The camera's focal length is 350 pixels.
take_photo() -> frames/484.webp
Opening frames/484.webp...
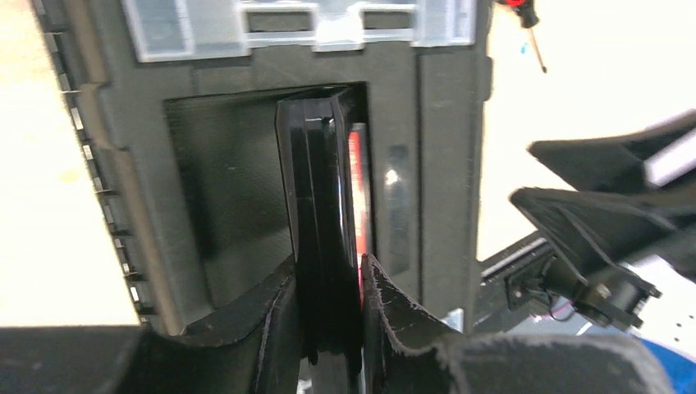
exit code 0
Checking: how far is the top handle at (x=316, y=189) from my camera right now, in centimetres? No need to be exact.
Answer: 11 cm.
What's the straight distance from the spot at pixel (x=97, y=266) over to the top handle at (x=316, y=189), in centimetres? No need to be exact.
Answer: 29 cm.
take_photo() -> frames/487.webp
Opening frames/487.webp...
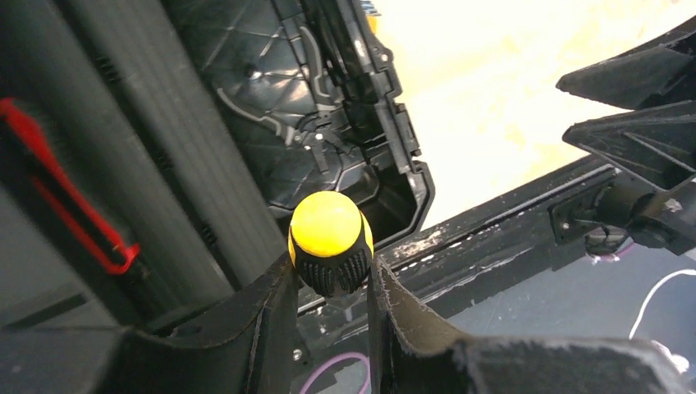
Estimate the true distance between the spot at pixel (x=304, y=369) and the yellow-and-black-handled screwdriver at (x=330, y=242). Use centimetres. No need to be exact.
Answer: 44 cm.
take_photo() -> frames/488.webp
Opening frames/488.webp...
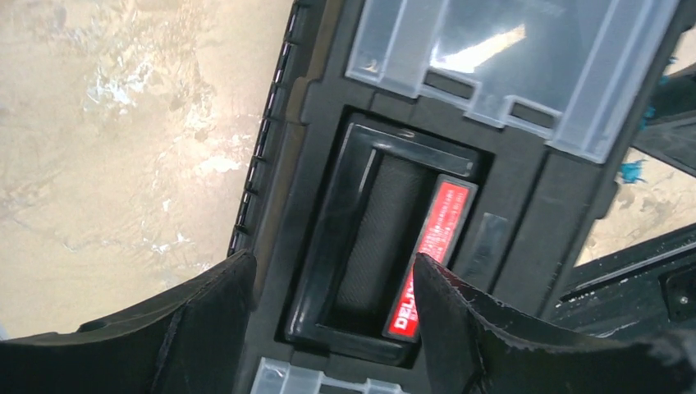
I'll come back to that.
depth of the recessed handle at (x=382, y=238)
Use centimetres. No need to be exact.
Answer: 18 cm.
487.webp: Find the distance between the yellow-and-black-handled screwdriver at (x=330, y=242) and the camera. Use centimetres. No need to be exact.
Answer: 12 cm.
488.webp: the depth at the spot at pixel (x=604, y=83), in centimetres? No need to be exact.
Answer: 17 cm.
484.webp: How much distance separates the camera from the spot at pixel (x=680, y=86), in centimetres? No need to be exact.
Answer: 59 cm.
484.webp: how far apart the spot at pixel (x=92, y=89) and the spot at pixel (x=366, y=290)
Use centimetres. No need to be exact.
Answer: 10 cm.
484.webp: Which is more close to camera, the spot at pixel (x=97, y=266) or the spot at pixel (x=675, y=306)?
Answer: The spot at pixel (x=97, y=266).
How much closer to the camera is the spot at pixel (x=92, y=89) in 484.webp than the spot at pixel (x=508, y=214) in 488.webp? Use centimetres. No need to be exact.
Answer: 7 cm.
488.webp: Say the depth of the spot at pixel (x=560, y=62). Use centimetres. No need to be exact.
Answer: 17 cm.
